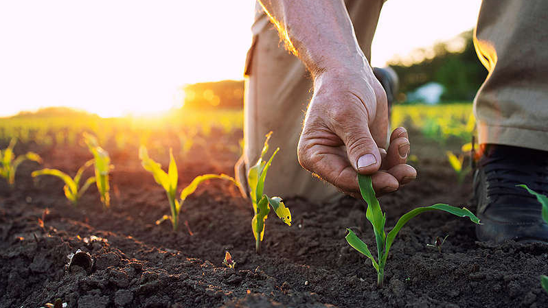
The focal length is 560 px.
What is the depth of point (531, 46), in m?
0.69
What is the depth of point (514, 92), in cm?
70.4
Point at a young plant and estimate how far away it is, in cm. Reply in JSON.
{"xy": [381, 222], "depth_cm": 54.9}
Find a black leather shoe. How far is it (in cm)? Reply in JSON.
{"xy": [514, 199], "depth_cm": 67.5}
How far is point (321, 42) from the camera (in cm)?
57.8
